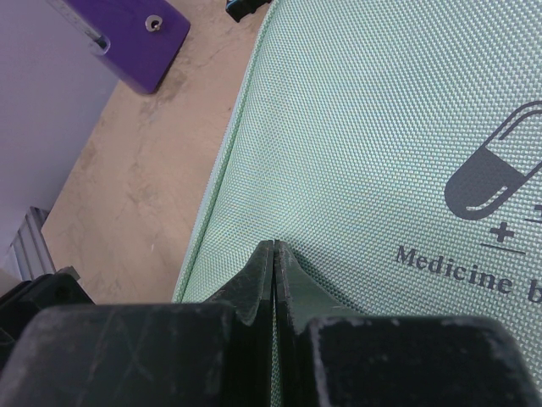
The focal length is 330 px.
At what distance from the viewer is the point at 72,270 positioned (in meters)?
0.188

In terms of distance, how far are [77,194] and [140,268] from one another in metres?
0.221

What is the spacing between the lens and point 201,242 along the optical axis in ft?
0.513

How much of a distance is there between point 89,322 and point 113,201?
1.388 feet

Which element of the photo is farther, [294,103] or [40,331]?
[294,103]

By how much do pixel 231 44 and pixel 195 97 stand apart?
68 mm

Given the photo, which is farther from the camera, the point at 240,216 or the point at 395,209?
the point at 240,216

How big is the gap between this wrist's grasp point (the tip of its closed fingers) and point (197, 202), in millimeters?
181

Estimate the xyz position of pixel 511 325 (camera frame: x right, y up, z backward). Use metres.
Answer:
(0.058, -0.029, -0.082)

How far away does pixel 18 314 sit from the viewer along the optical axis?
0.150m

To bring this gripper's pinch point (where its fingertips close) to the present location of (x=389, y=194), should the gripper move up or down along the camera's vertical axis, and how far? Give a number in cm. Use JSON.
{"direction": "up", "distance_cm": 2.3}

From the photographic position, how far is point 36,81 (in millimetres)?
486

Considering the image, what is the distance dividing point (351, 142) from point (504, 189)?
0.051 metres

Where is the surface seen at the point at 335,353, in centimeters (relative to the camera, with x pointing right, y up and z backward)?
(0.5, -1.3, -3.1)

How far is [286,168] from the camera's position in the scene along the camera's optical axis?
0.446 feet

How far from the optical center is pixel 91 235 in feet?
1.385

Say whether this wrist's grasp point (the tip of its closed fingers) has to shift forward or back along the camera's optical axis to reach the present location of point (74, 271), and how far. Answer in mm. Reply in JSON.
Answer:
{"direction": "forward", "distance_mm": 38}

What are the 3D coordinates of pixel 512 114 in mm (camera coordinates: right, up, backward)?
(67, 27, -93)

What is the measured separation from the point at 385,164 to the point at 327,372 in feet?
0.301

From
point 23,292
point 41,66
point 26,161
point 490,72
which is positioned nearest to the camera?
point 490,72

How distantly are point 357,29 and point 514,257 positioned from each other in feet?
0.321

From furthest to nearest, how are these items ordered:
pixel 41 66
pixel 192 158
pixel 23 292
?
1. pixel 41 66
2. pixel 192 158
3. pixel 23 292

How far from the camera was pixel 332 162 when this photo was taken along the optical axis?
0.123 m

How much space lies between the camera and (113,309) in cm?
3.4

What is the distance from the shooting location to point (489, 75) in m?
0.098

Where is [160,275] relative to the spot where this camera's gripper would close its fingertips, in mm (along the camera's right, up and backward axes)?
(-111, -45, -169)
